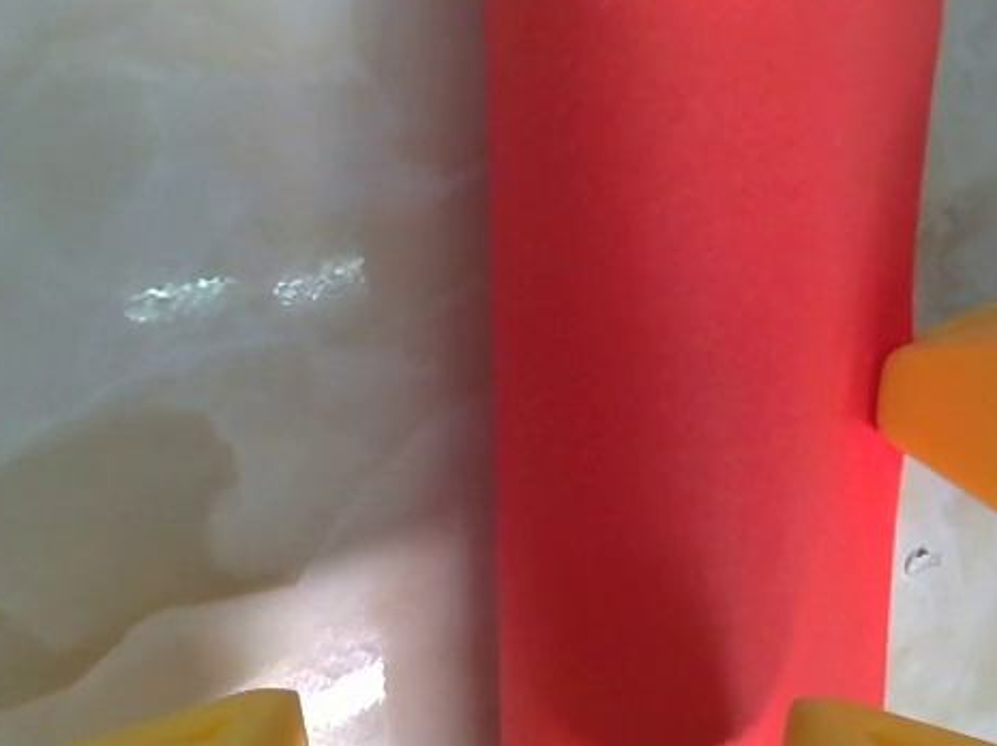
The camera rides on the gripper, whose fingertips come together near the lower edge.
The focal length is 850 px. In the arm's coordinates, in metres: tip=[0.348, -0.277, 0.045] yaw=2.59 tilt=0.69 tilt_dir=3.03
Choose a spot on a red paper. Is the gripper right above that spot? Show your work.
Red paper: at (712, 71)
Where the gripper would land: (421, 645)
Gap right in the image ≈ 0.021 m
Gap up in the image ≈ 0.073 m
Image right, in the arm's axes = (cos(yaw), sin(yaw)) = (cos(2.59), sin(2.59)) = (-0.852, 0.524)
Image up, in the arm's axes = (-sin(yaw), cos(yaw)) = (-0.524, -0.852)
Move = gap right * image right + gap up * image up = 0.021 * (-0.852, 0.524) + 0.073 * (-0.524, -0.852) = (-0.056, -0.051) m
Goal = tip + move = (0.348, -0.277) + (-0.056, -0.051) = (0.292, -0.328) m
Length of the move = sqrt((-0.056)^2 + (-0.051)^2) = 0.076 m
Lined up (within 0.02 m)? 0.076 >= 0.02, so no
